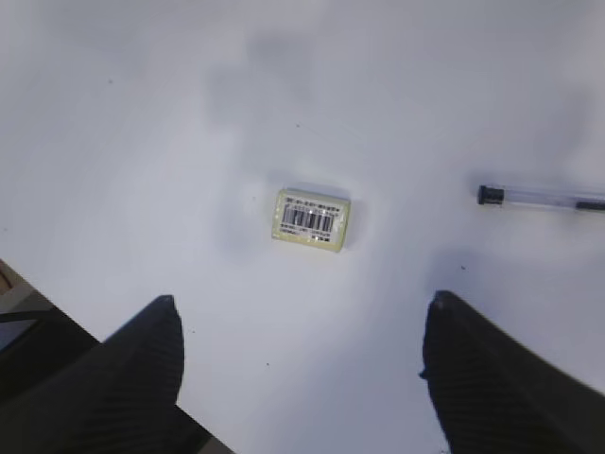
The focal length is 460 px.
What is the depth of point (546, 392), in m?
0.074
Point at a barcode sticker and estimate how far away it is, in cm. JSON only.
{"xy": [312, 219], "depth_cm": 19.9}
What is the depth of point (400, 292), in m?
0.209
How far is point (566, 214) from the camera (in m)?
0.191
